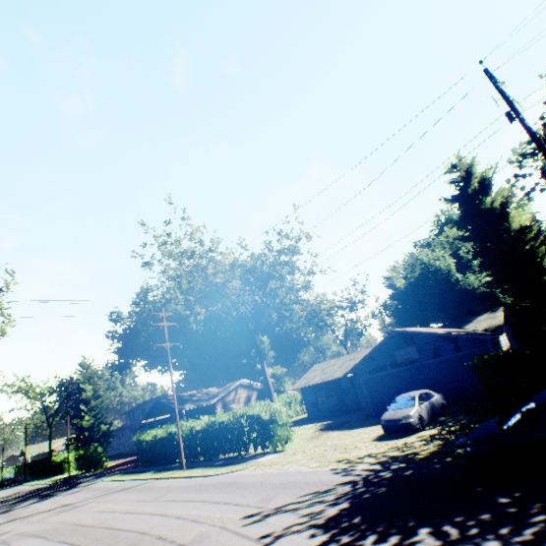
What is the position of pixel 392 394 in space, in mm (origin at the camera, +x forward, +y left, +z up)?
(24787, -9178, -9548)

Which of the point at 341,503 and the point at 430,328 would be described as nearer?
the point at 341,503

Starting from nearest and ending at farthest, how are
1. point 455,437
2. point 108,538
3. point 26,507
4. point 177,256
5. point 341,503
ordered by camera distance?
point 341,503 → point 108,538 → point 455,437 → point 26,507 → point 177,256

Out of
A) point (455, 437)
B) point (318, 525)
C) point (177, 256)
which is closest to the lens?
point (318, 525)

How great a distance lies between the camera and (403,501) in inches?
326

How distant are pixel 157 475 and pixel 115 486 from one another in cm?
378

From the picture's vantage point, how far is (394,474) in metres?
10.4

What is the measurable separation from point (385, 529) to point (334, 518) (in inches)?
63.8

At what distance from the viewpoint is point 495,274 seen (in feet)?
116

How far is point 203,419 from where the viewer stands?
2485 centimetres

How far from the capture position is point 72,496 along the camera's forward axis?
75.9ft

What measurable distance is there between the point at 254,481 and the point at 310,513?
5.94 m

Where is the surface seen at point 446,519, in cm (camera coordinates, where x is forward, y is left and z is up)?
(687, -370, -532)

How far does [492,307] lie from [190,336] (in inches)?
2138

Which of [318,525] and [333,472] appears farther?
[333,472]

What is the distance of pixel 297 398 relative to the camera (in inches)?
1744

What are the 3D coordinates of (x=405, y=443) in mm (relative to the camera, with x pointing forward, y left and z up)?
(14196, -5867, -7610)

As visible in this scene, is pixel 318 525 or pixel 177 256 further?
pixel 177 256

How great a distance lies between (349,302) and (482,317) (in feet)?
99.0

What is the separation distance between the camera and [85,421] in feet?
170

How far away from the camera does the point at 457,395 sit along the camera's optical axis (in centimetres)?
2190

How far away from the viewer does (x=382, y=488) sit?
9515 millimetres

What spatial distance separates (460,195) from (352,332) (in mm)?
25217
